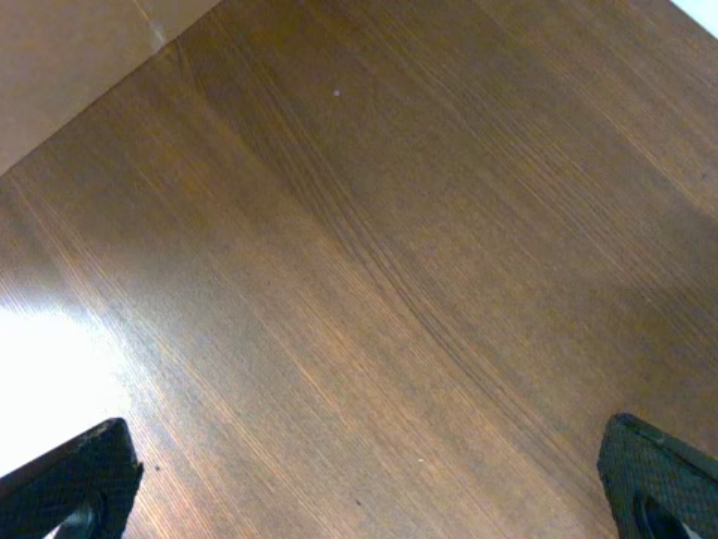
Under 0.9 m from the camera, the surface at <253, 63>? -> Yes
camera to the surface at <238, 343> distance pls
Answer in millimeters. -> Approx. 452 mm
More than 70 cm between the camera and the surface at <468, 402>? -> No
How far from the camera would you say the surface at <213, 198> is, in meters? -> Approx. 0.482 m
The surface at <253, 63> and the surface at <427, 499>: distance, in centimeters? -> Approx. 45.5 cm
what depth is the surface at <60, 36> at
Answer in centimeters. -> Approx. 44.0 cm
